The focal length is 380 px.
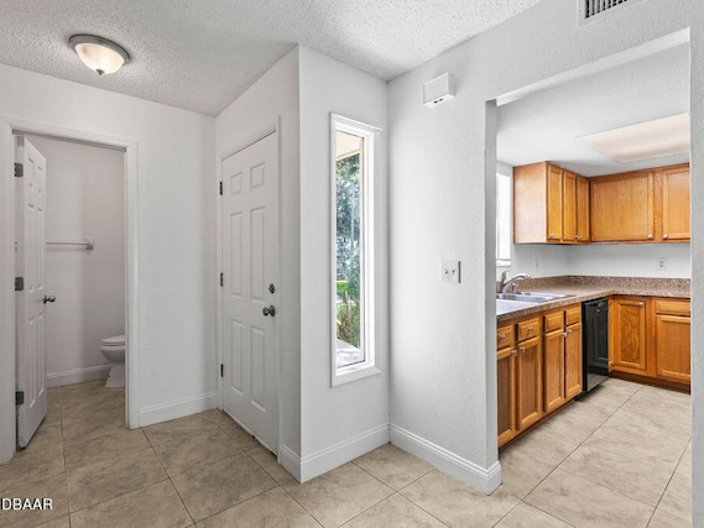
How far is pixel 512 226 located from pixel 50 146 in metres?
4.52

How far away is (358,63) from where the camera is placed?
2238 mm

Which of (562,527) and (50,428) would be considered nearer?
(562,527)

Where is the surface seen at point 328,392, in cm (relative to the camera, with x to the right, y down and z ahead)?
(-14, 73, 217)

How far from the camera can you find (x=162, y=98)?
105 inches

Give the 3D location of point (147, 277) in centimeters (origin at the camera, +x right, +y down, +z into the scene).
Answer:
(-147, 10, 271)

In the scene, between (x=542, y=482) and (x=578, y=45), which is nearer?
(x=578, y=45)

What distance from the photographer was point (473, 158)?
2.01 meters

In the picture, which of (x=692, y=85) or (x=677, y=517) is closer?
(x=692, y=85)

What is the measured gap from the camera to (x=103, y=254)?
3722 millimetres

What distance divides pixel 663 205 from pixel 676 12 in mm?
3239

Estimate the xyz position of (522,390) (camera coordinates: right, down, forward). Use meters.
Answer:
(1.10, 0.81, 2.47)

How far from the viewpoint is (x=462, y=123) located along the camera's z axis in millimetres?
2053

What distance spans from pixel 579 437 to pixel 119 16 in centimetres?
359

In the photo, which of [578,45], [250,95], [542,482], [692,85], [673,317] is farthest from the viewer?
[673,317]

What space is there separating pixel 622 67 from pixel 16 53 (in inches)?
128

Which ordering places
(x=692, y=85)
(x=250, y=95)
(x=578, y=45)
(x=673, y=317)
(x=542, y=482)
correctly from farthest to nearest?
(x=673, y=317) → (x=250, y=95) → (x=542, y=482) → (x=578, y=45) → (x=692, y=85)

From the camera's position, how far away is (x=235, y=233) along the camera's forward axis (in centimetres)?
274

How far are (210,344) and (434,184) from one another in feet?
6.94

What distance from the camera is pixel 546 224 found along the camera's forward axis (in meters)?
3.73

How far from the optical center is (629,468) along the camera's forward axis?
221cm

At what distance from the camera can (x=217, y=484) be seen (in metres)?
2.01

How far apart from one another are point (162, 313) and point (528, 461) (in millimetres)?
2619
